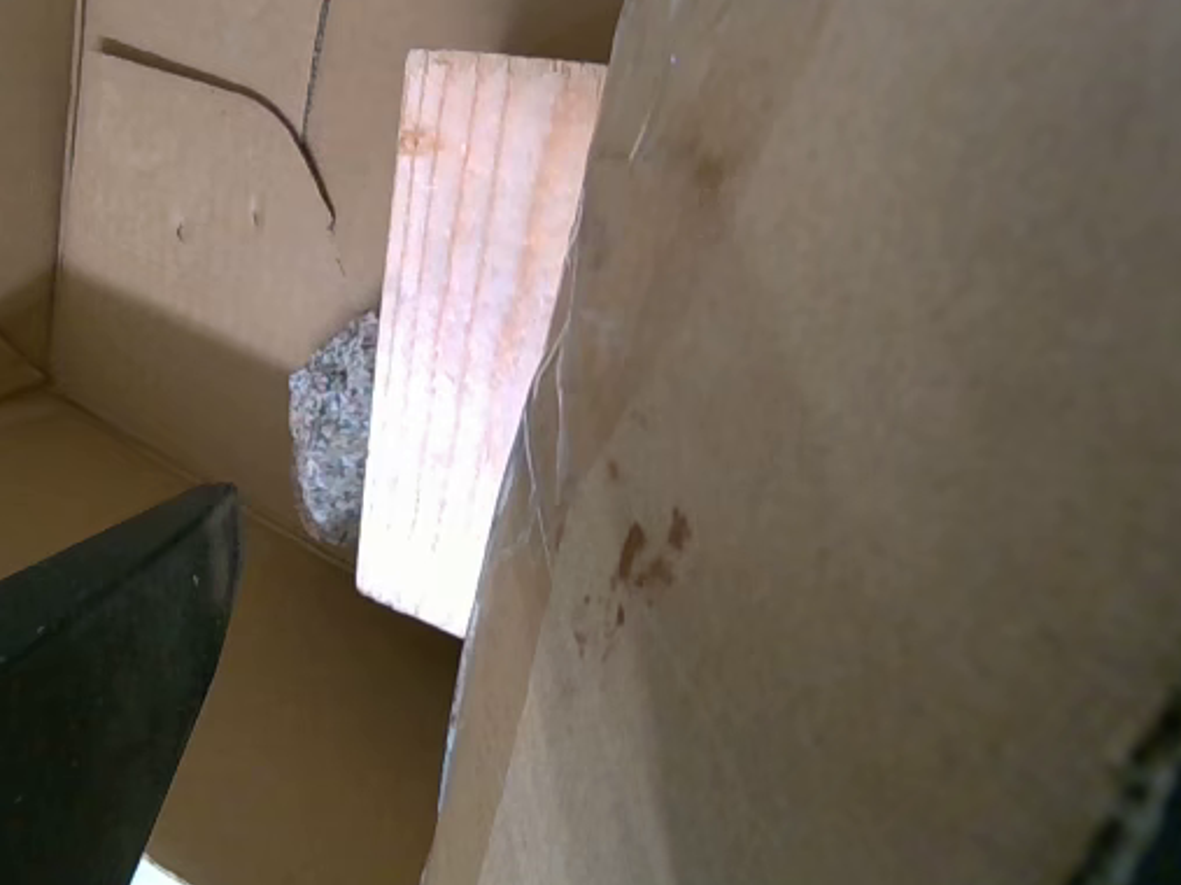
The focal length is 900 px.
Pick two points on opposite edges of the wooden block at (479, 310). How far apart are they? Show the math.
Physical size ≈ 12.4 cm
Edge pixels: (445, 631), (506, 56)
Size in the image = √((506 − 445)² + (631 − 56)²) = 578 px
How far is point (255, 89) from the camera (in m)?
0.25
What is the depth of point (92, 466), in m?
0.29
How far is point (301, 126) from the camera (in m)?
0.25
